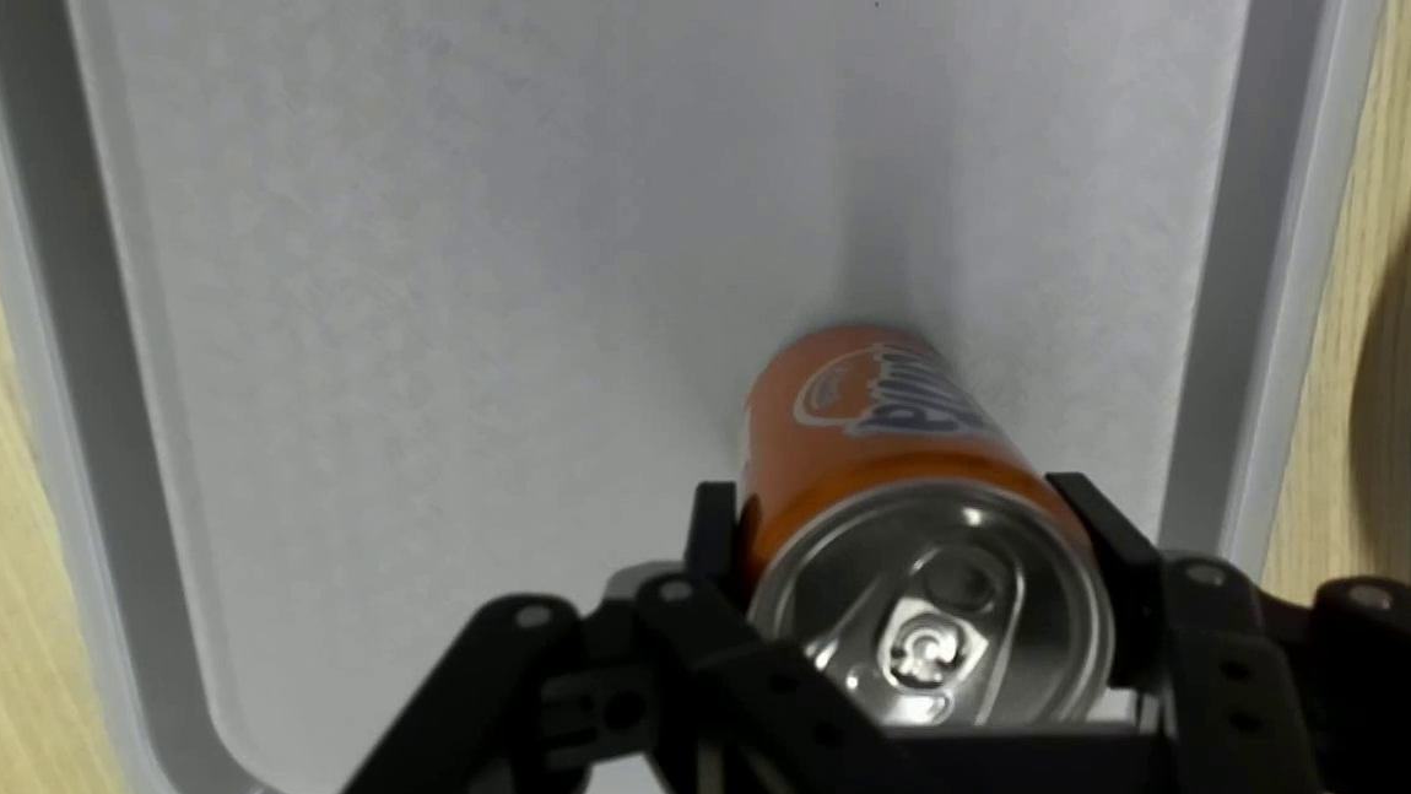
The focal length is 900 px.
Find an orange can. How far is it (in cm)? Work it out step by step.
Location: (922, 574)
Opposite edges: (741, 532), (1074, 517)
Size in the image = √((1074 − 741)² + (532 − 517)²) = 333 px
True size ≈ 5.1 cm
Distance = focal length × true size / size in the image = 900 × 5.1 / 333 = 13.8 cm
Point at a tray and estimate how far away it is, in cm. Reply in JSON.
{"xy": [420, 243], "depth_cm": 22.0}
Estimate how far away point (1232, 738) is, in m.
0.083
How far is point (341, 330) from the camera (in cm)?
22.8
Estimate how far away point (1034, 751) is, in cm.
9.1
